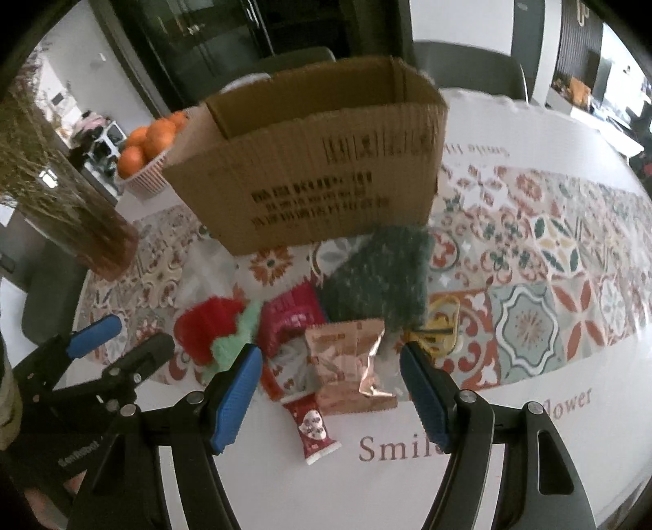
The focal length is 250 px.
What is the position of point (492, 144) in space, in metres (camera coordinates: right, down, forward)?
(0.274, -0.230, 0.312)

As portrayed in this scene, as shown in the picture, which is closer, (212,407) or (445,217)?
(212,407)

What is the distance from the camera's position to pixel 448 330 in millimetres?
186

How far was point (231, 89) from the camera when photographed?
0.21 meters

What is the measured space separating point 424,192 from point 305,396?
0.700ft

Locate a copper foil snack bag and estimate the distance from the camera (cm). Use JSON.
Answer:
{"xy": [346, 362], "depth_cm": 18.5}

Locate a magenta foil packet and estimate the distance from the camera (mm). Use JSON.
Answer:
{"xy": [287, 320], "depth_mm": 220}

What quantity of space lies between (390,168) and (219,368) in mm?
224

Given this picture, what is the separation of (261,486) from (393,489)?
0.414 feet

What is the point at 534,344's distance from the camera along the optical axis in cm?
18.8

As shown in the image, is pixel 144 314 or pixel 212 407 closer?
pixel 212 407

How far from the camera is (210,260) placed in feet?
0.99

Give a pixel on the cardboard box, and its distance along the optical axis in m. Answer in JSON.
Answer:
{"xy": [313, 171], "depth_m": 0.183}

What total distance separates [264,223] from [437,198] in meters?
0.21

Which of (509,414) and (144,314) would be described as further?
(144,314)

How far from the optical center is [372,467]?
6.94 inches

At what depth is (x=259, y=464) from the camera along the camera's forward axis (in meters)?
0.19

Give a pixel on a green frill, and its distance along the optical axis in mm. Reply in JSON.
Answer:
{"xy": [232, 346], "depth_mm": 187}

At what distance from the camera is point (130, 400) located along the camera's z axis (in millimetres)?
82

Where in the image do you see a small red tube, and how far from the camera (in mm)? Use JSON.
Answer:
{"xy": [311, 427], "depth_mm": 185}

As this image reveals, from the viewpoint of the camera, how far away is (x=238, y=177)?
179mm

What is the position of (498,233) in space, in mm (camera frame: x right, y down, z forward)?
(201, -56, 246)
